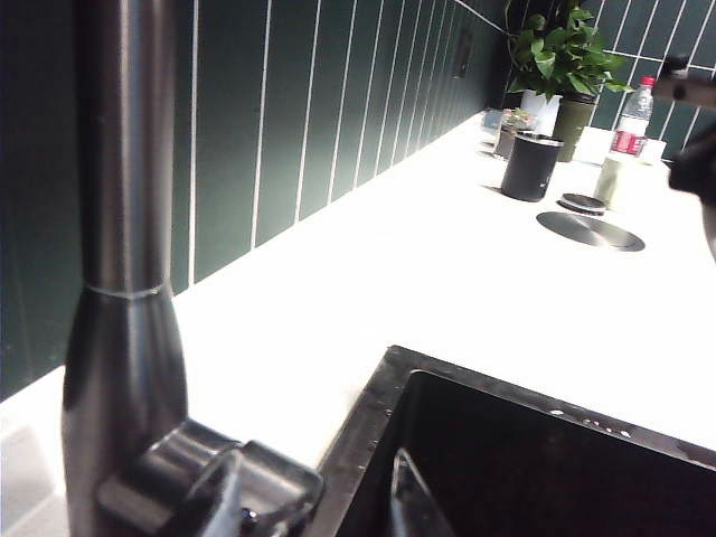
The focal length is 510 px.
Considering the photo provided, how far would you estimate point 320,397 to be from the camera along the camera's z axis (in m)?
0.343

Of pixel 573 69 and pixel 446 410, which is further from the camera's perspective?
pixel 573 69

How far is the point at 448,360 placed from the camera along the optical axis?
40.9cm

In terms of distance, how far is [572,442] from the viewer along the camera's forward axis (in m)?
0.365

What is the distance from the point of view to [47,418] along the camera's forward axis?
0.739ft

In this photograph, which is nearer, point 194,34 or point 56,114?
point 56,114

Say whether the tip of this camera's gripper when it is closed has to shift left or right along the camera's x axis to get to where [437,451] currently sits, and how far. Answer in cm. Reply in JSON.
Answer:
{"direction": "right", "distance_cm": 6.4}

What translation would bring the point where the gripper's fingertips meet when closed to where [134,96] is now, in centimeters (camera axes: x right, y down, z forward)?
(-5.0, -8.2, 3.5)

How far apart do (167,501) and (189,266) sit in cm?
19.0

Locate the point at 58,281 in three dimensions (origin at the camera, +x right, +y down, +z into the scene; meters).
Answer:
(-0.137, 0.005, 0.226)

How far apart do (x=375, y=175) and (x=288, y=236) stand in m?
0.261

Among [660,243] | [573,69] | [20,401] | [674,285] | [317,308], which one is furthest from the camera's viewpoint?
[573,69]

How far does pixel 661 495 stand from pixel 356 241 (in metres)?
0.388

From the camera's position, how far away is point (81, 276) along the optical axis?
0.782ft

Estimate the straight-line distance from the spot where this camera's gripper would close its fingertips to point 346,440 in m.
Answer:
0.217

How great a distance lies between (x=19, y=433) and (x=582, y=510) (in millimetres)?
364

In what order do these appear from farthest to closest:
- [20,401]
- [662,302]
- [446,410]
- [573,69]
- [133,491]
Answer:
[573,69], [662,302], [446,410], [20,401], [133,491]

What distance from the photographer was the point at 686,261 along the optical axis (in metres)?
0.742

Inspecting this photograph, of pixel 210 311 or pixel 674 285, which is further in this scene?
pixel 674 285

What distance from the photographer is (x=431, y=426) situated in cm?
39.4

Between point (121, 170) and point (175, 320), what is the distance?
5.4cm

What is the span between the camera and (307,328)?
16.46 inches

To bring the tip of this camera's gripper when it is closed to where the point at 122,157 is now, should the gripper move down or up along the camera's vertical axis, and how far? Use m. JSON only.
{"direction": "up", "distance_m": 0.068}

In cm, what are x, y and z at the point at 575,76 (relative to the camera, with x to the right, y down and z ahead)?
(60.2, -56.0, 147.9)

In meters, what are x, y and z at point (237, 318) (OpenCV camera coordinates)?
(-0.105, 0.039, 0.412)

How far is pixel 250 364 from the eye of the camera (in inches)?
14.27

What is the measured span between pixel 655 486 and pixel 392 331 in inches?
8.64
